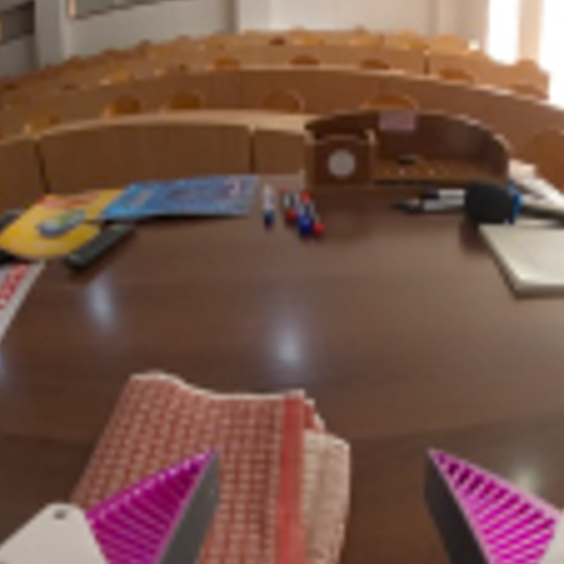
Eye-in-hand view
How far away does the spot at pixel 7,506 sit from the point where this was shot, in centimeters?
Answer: About 28.7 centimeters from the camera.
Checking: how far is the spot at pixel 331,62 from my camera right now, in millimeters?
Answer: Maybe 3733 millimeters.
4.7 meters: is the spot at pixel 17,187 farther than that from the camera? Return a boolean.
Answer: false
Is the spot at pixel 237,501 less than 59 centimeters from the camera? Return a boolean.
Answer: true
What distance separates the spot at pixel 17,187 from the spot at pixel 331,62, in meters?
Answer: 2.935 meters
